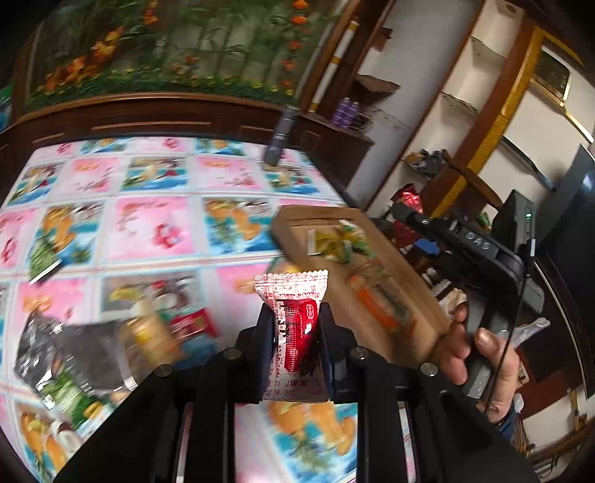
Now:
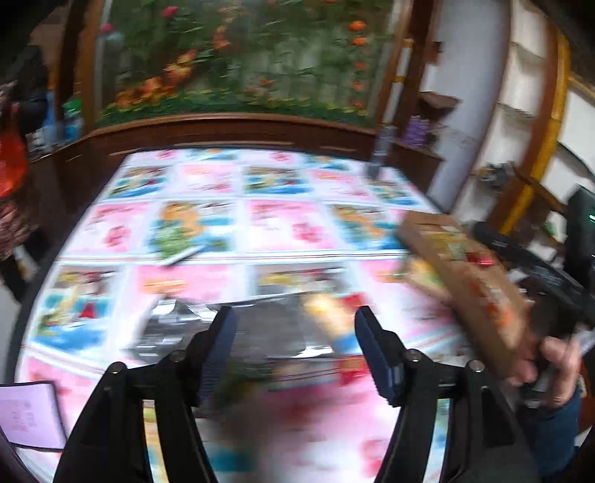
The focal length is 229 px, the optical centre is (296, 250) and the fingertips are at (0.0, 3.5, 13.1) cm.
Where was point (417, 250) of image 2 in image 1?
[287, 251]
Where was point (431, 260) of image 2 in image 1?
[301, 263]
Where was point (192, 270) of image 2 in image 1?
[55, 286]
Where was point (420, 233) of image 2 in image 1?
[293, 230]
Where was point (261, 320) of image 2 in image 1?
[83, 348]
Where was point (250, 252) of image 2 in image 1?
[105, 263]
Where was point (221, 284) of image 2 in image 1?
[75, 301]
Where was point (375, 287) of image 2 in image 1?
[227, 300]
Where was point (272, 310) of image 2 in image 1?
[93, 338]
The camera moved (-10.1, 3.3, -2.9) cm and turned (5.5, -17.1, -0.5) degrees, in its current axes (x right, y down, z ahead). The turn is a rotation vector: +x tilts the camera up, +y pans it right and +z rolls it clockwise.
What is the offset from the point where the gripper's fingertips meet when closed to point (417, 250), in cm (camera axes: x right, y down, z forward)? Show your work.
In image 1: (287, 251)
Lens distortion: too large to triangulate
Depth: about 31.3 cm
Right of the camera: about 18.3 cm
Down from the camera: about 0.0 cm
From the fingertips = (right, down, depth) - fingertips = (18.3, 0.0, 31.3) - (0.0, 3.5, 13.1) = (18.3, -3.5, 18.2) cm
Between the fingers? no
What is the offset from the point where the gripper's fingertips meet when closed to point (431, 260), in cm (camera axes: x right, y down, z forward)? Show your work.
In image 1: (301, 263)
Lens distortion: too large to triangulate
Depth: about 28.8 cm
Right of the camera: about 19.4 cm
Down from the camera: about 1.4 cm
From the fingertips = (right, down, depth) - fingertips = (19.4, 1.4, 28.8) - (0.0, 3.5, 13.1) = (19.4, -2.1, 15.7) cm
Between the fingers? no
